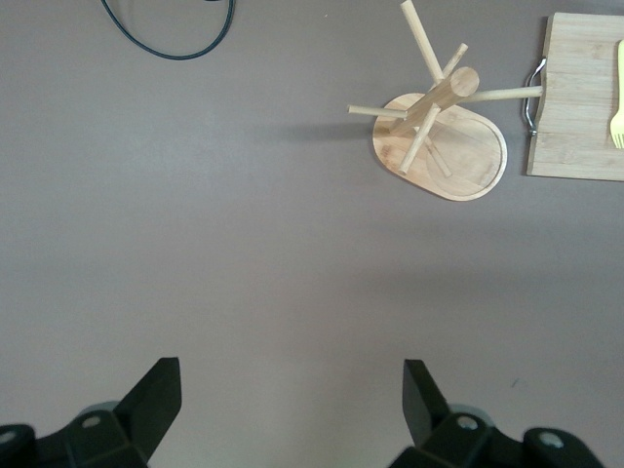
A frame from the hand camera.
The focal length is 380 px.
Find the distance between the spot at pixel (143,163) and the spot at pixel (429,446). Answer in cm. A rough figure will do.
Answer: 62 centimeters
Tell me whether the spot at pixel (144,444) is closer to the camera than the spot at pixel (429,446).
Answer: no
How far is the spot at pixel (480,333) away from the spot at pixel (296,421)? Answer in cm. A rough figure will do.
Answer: 36 centimeters
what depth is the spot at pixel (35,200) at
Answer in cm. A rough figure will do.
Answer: 62 centimeters
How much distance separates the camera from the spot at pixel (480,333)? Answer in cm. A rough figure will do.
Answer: 64 centimeters
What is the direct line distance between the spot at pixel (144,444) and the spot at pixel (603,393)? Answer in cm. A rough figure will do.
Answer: 80 centimeters
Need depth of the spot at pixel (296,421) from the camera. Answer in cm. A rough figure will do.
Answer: 67 centimeters
